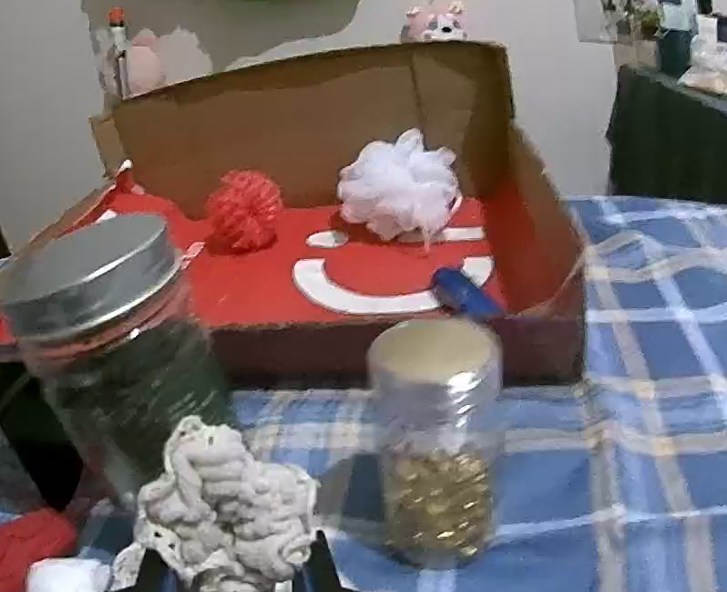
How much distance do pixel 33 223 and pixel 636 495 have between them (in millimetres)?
1807

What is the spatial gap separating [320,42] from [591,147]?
0.699 meters

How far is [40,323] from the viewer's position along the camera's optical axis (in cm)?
12.9

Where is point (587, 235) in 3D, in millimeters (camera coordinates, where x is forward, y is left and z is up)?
(400, -170, 51)

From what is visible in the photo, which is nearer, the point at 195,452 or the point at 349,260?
the point at 195,452

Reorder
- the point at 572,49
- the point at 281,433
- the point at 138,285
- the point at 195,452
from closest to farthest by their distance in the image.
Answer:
the point at 195,452 → the point at 138,285 → the point at 281,433 → the point at 572,49

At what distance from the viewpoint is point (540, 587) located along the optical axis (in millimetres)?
169

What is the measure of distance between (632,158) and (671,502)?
1193 millimetres

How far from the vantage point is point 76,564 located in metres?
0.166

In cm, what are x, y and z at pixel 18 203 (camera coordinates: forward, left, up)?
(152.0, 106.1, 34.0)

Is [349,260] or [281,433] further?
[349,260]

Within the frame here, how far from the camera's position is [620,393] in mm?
252

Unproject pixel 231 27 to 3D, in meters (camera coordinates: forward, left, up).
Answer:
(1.240, 0.280, 0.671)

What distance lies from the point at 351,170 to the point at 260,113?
0.111 m

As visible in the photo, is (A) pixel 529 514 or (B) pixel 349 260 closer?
(A) pixel 529 514

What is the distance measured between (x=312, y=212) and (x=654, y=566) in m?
0.405

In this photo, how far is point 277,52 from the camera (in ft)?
4.166

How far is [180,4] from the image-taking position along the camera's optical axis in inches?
47.72

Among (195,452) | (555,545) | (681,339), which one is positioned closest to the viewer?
(195,452)

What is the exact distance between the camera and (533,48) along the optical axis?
1.208 metres

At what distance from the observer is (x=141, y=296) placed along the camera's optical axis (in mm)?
139

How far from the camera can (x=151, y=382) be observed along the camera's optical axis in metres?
0.149
